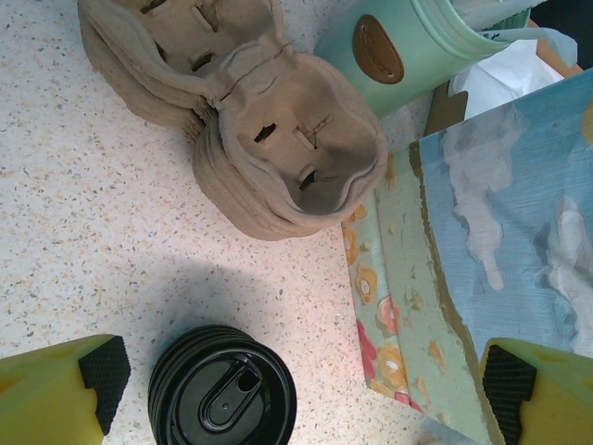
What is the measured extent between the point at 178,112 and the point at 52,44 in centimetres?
12.7

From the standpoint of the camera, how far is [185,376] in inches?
8.72

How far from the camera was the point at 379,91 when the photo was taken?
0.316 m

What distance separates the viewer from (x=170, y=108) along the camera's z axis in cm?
23.1

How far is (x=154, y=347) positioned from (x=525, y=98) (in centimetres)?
29.1

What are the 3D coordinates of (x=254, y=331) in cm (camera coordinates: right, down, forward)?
(-3.6, 9.4, 30.9)

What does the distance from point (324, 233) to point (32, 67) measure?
0.268 meters

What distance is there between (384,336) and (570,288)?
0.171 meters

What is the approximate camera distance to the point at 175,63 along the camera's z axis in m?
0.241

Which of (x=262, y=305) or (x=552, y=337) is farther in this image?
(x=262, y=305)

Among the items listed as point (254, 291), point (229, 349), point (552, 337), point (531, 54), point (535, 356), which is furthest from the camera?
point (531, 54)

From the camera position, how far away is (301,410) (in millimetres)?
319

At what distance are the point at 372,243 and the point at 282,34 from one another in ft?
0.588

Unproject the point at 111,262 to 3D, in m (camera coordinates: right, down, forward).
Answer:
(-0.138, 0.031, 0.269)

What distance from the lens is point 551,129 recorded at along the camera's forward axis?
167mm

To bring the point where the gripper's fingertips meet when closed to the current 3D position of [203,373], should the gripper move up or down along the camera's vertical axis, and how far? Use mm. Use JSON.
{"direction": "down", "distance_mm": 64}

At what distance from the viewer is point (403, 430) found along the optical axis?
0.363 meters

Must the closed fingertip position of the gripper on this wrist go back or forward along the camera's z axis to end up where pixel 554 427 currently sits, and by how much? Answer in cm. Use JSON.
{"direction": "back", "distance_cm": 2.6}

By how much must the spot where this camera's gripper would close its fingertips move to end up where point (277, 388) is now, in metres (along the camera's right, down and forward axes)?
(-0.014, 0.080, 0.154)

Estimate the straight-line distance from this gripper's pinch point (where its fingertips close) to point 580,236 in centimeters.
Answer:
14.1

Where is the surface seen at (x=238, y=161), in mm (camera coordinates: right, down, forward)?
(-33, -34, 204)

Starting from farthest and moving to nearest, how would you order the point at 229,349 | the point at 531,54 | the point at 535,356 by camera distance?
the point at 531,54, the point at 229,349, the point at 535,356

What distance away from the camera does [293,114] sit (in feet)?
0.897

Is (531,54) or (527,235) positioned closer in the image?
(527,235)

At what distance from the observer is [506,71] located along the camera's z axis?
424 mm

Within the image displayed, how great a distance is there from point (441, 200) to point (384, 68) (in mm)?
129

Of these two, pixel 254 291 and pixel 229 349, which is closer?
pixel 229 349
